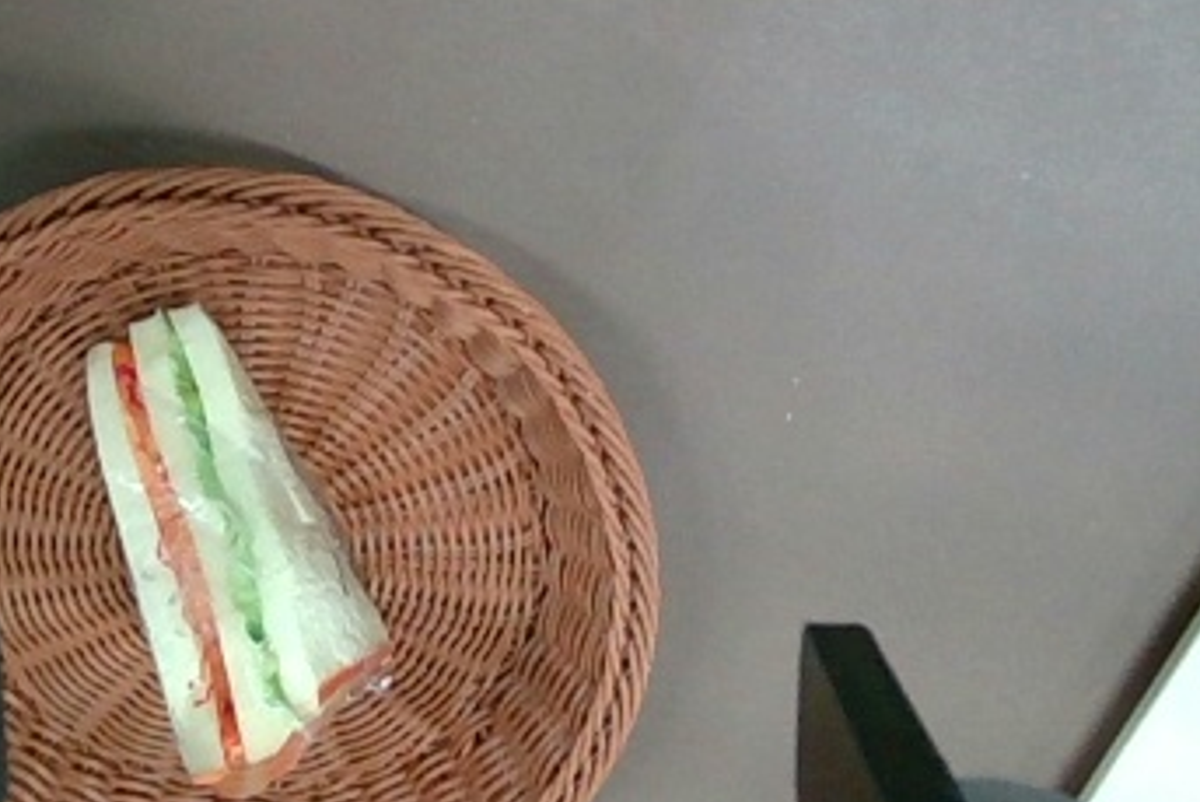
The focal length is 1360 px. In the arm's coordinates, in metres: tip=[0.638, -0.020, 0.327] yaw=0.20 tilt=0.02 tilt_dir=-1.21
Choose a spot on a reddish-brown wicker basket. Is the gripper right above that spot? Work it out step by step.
Reddish-brown wicker basket: pixel (505, 362)
Where the gripper would land: (470, 184)
Error right in the picture ≈ 0.011 m
Error up in the picture ≈ -0.054 m
Picture right, in the arm's axes = (cos(yaw), sin(yaw)) = (cos(0.20), sin(0.20)) = (0.980, 0.199)
Picture up, in the arm's axes = (-sin(yaw), cos(yaw)) = (-0.199, 0.980)
Move = error right * picture right + error up * picture up = 0.011 * (0.980, 0.199) + (-0.054) * (-0.199, 0.980) = (0.022, -0.051) m
Goal = tip + move = (0.638, -0.020) + (0.022, -0.051) = (0.660, -0.071) m
Distance to move = sqrt(0.022^2 + (-0.051)^2) = 0.056 m
Lined up (within 0.02 m)? 0.056 >= 0.02, so no
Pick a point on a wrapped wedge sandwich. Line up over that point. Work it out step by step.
Wrapped wedge sandwich: pixel (218, 548)
Where the gripper would land: (470, 184)
Error right in the picture ≈ -0.075 m
Error up in the picture ≈ -0.095 m
Picture right, in the arm's axes = (cos(yaw), sin(yaw)) = (cos(0.20), sin(0.20)) = (0.980, 0.199)
Picture up, in the arm's axes = (-sin(yaw), cos(yaw)) = (-0.199, 0.980)
Move = error right * picture right + error up * picture up = -0.075 * (0.980, 0.199) + (-0.095) * (-0.199, 0.980) = (-0.055, -0.108) m
Goal = tip + move = (0.638, -0.020) + (-0.055, -0.108) = (0.583, -0.128) m
Distance to move = sqrt((-0.055)^2 + (-0.108)^2) = 0.121 m
Lined up already (within 0.02 m)? 0.121 >= 0.02, so no
